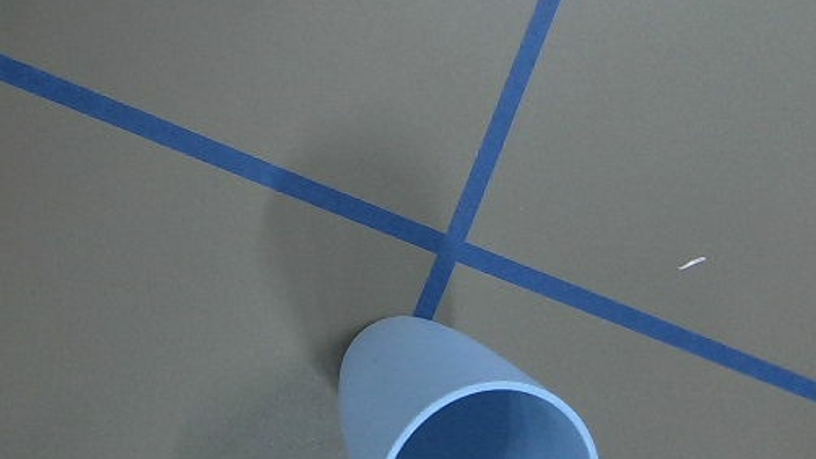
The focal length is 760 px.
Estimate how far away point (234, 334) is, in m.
0.33
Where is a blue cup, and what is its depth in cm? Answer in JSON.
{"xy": [460, 441], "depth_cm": 31.6}
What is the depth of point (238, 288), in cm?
32.9
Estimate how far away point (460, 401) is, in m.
0.32
